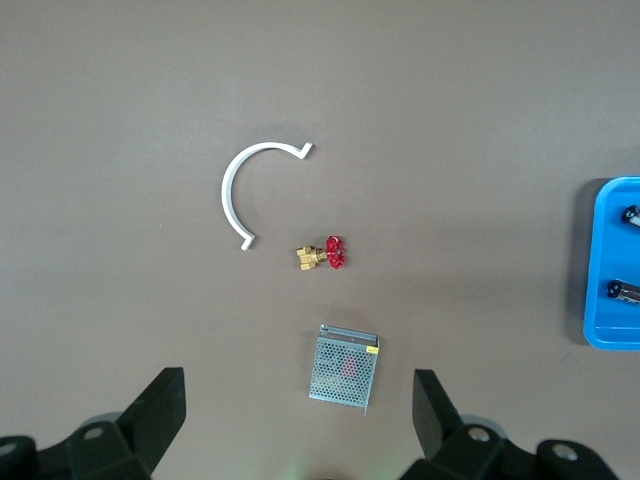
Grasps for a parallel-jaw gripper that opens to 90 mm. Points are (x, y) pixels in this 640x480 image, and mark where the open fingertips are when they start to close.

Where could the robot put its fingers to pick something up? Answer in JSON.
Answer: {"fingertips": [[329, 270], [341, 229]]}

